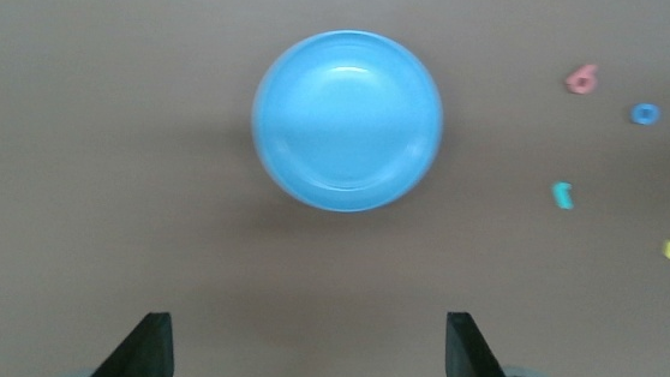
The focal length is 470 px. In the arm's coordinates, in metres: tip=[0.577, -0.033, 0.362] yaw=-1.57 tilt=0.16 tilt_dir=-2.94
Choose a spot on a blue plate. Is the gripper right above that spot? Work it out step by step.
Blue plate: at (348, 112)
Going straight down, the gripper lands at: (319, 123)
Offset right in the image ≈ 0.033 m
Offset up in the image ≈ 0.011 m
Image right, in the arm's axes = (cos(yaw), sin(yaw)) = (cos(-1.57), sin(-1.57)) = (0.001, -1.000)
Image up, in the arm's axes = (-sin(yaw), cos(yaw)) = (1.000, 0.001)
Move = offset right × image right + offset up × image up = 0.033 × (0.001, -1.000) + 0.011 × (1.000, 0.001) = (0.011, -0.033) m
New position = tip + move = (0.577, -0.033) + (0.011, -0.033) = (0.588, -0.066) m
Length of the move = √(0.011² + (-0.033)²) = 0.035 m
Lined up (within 0.02 m)? 0.035 ≥ 0.02, so no
